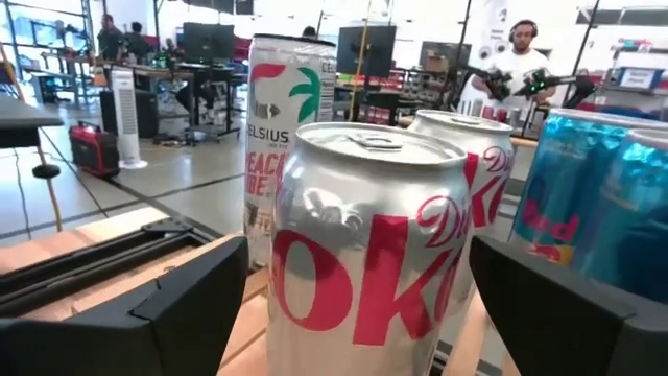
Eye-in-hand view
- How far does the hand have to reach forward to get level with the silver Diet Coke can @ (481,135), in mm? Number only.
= 82
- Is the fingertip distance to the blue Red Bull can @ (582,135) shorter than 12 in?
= Yes
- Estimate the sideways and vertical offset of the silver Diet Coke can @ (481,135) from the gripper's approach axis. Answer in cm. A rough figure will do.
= right by 7, up by 2
